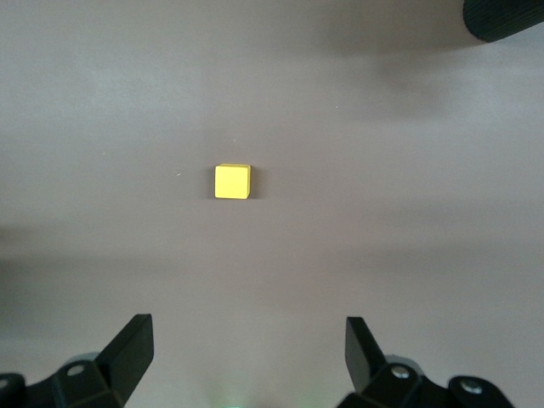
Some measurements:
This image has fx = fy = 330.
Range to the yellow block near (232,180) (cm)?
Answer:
Roughly 51.2 centimetres.
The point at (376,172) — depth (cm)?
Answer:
Roughly 55.2 centimetres.
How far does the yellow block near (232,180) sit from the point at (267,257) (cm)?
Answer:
Roughly 16.0 centimetres.
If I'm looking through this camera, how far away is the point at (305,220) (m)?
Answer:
Roughly 0.572 metres.
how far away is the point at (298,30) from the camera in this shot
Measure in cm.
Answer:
Roughly 50.8 centimetres.
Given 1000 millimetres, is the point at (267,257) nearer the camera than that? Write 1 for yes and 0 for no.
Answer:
1
